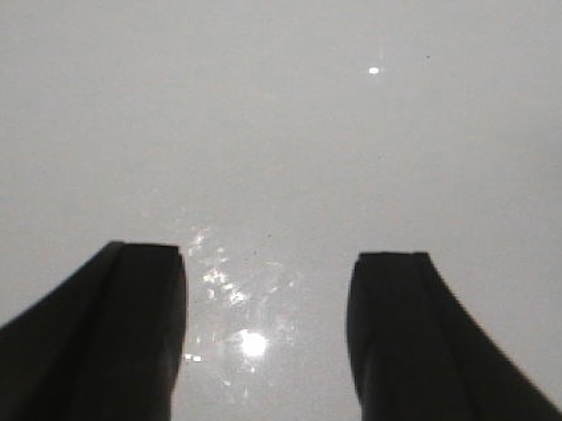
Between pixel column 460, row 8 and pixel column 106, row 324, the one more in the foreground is pixel column 106, row 324.
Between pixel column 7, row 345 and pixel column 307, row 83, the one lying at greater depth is pixel column 307, row 83.
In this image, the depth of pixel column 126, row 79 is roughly twenty-three inches.
